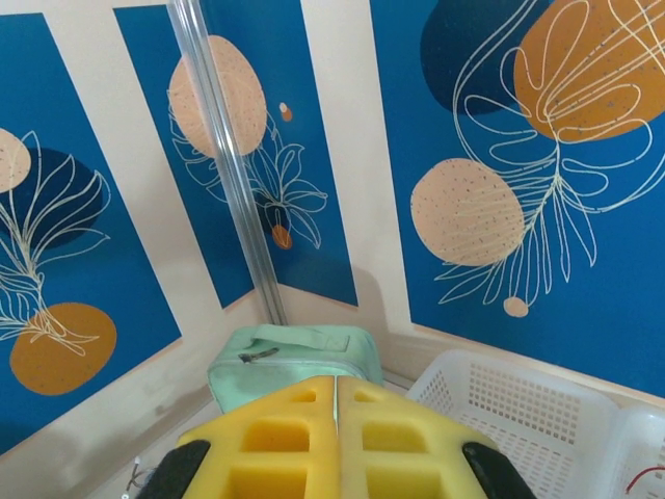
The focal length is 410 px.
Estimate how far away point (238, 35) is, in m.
0.724
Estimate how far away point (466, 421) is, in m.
0.684
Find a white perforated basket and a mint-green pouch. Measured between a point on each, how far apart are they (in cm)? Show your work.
White perforated basket: pixel (551, 423), depth ≈ 61.9 cm
Mint-green pouch: pixel (266, 358), depth ≈ 59.0 cm
Offset across the image ≈ 44.4 cm
Depth offset = 61.9 - 59.0 = 2.9 cm
Total distance = √(offset across the image² + depth offset²) = √(44.4² + 2.9²) = 44.5 cm
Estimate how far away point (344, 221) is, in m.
0.760
